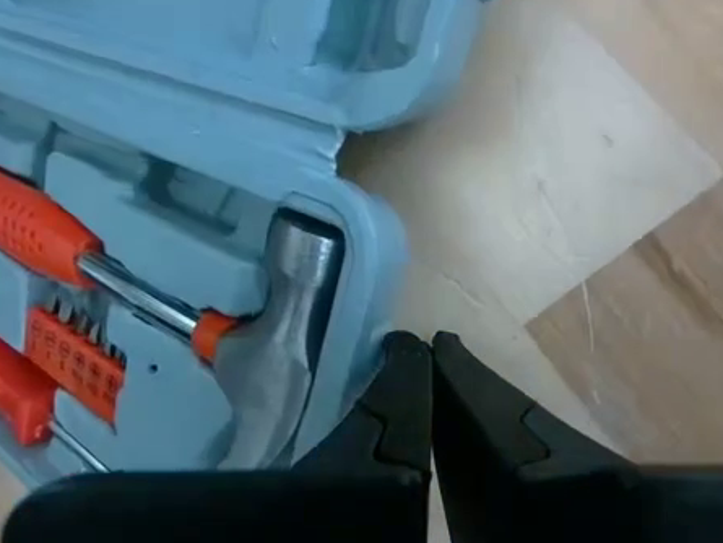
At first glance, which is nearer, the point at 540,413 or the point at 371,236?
the point at 540,413

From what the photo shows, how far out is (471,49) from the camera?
0.101 m

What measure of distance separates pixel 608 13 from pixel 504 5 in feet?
0.062

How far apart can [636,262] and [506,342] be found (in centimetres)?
2.8

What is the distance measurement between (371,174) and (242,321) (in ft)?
0.137

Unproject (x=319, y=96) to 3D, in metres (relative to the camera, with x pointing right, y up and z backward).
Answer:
(-0.008, 0.032, -0.098)

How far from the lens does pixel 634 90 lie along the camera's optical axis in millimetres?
87

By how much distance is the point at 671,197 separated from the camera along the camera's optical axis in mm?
86

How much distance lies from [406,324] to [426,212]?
2.5 centimetres

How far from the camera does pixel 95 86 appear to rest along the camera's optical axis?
12.2 centimetres

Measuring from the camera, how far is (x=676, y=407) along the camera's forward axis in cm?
8.9

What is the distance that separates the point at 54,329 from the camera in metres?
0.142

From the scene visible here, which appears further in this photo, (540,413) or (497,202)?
(497,202)

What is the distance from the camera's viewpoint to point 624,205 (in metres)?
0.090

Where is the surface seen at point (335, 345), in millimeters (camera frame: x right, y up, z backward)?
(-5, -14, -101)

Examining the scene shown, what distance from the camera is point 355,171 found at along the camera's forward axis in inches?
4.61

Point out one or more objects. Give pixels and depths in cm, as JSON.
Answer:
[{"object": "hammer", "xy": [288, 296], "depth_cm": 10.2}]

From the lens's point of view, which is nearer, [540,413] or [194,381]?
[540,413]
